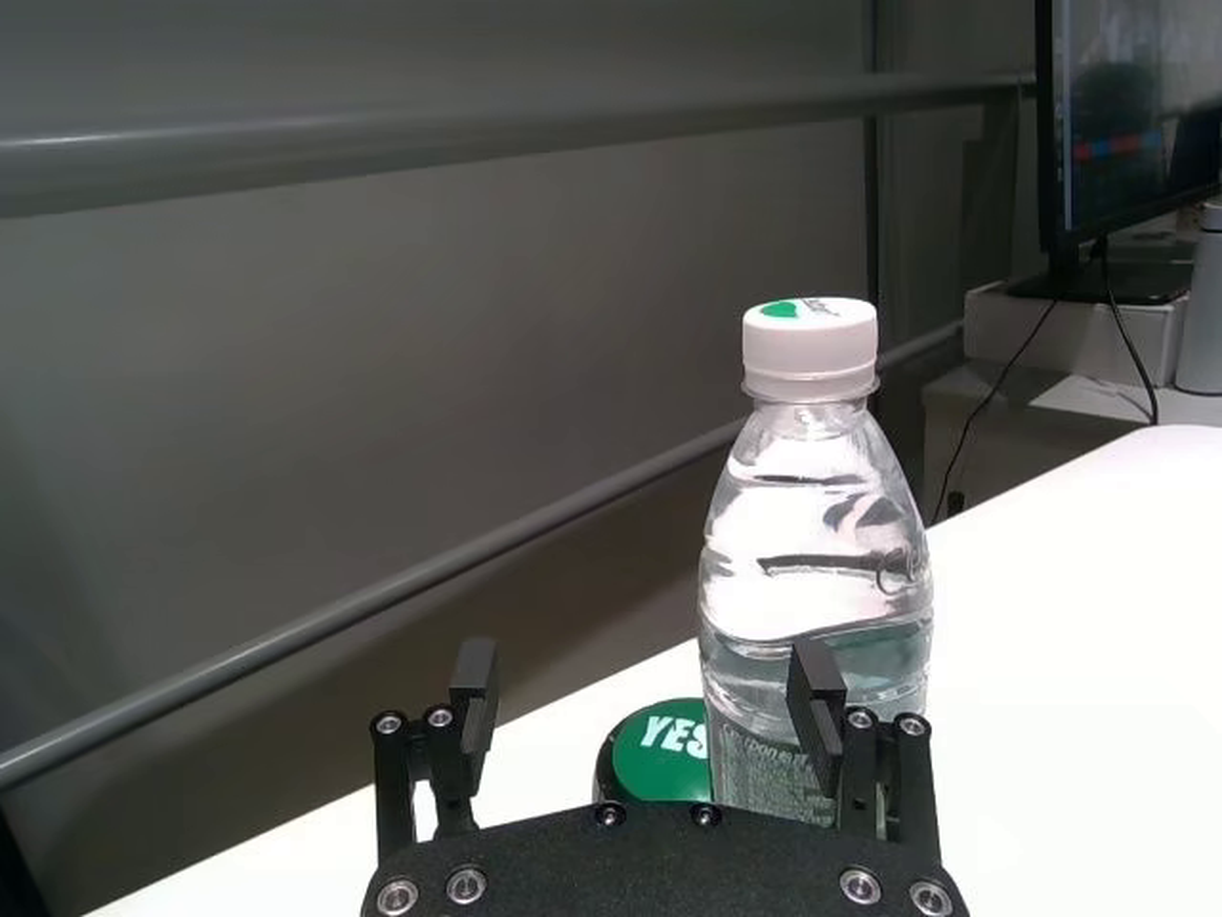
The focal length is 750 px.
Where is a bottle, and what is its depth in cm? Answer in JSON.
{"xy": [816, 553], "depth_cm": 18.0}
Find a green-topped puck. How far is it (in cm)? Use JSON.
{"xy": [655, 755], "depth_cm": 30.5}
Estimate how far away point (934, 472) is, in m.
1.031
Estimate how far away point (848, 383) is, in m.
0.177
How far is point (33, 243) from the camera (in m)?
0.562
